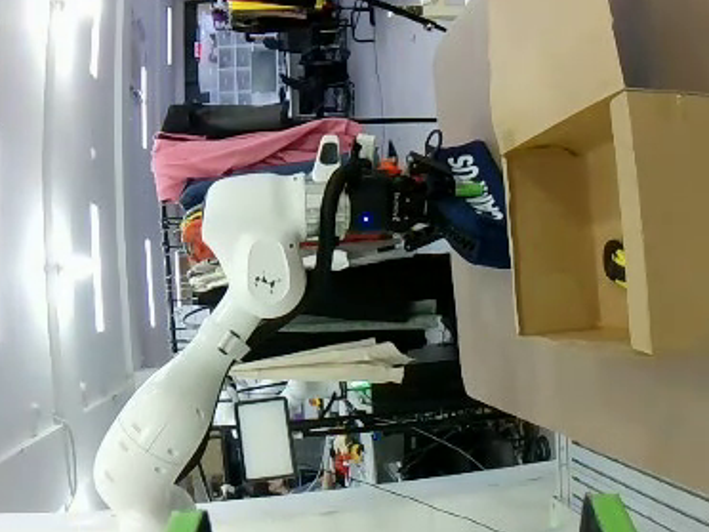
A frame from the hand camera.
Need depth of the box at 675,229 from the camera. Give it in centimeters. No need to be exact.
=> about 43 centimeters
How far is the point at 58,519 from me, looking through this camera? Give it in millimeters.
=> about 1977 millimeters
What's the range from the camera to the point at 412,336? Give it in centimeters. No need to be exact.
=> about 215 centimeters
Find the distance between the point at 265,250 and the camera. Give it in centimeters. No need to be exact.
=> about 82 centimeters
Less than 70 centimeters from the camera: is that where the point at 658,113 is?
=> yes
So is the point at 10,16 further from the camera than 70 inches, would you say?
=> yes
